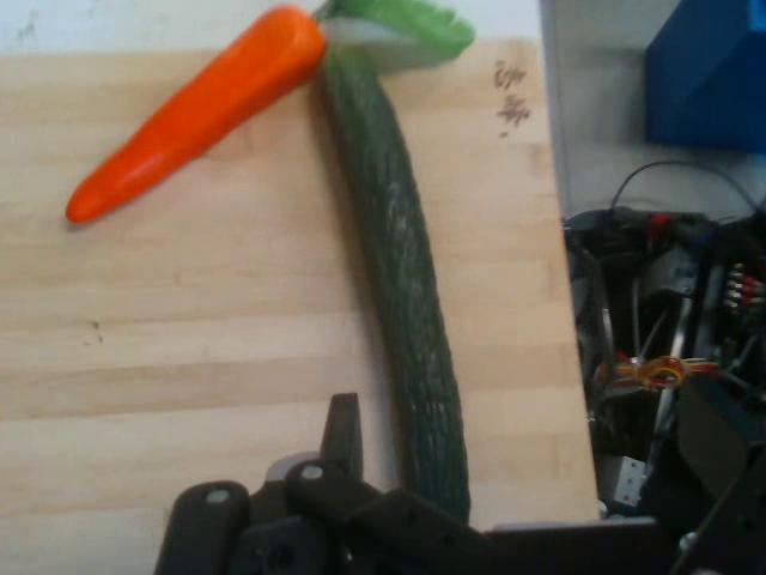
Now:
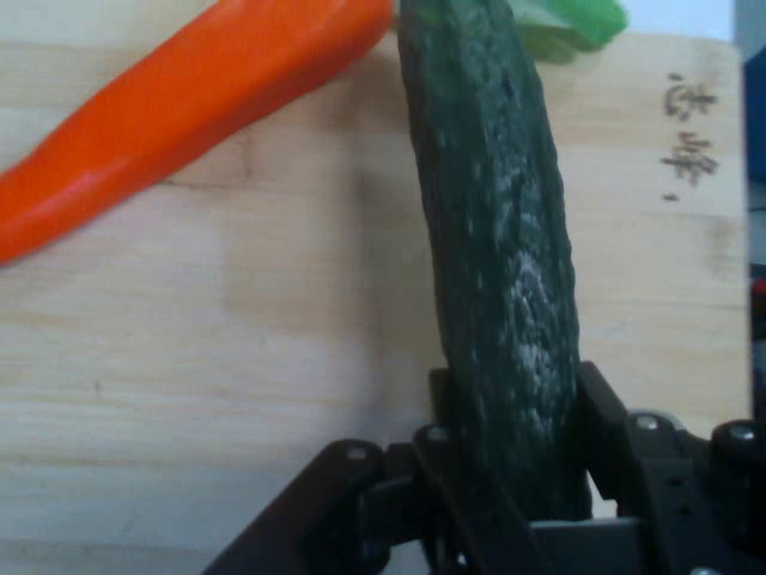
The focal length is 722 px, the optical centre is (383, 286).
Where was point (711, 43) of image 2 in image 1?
[521, 42]
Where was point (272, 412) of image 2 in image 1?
[278, 283]
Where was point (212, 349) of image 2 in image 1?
[239, 250]
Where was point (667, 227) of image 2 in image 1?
[503, 152]
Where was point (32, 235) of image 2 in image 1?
[131, 191]
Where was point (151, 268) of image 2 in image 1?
[198, 208]
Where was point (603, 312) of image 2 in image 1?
[469, 206]
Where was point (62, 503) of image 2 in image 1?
[163, 345]
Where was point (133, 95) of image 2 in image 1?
[180, 106]
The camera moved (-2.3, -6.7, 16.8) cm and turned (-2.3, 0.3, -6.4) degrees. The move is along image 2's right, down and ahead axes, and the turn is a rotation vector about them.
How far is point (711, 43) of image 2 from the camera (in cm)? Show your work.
In image 1: (521, 42)
Lens distortion: small
Without the rotation = (521, 42) rotated by (2.3, -0.3, 6.4) degrees = (547, 27)
Parallax in x = 547 - 711 = -164 px
Pixels from centre = 547 - 383 = 164 px
Depth = (focal length * move right - pixels from centre * move ahead) / parallax = (722 * (-2.3) - 164 * 16.8) / (-164) = (-1660.6 - 2755.2) / (-164) = -4415.8 / (-164) = 26.9 cm
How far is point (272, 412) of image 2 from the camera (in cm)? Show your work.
In image 1: (278, 283)
Lens distortion: small
Without the rotation = (278, 283) rotated by (2.3, -0.3, 6.4) degrees = (277, 242)
Parallax in y = 242 - 412 = -170 px
Pixels from centre = 242 - 286 = -44 px
Depth = (focal length * move down - pixels from centre * move ahead) / parallax = (722 * (-6.7) - (-44) * 16.8) / (-170) = (-4837.4 - (-739.2)) / (-170) = -4098.2 / (-170) = 24.1 cm
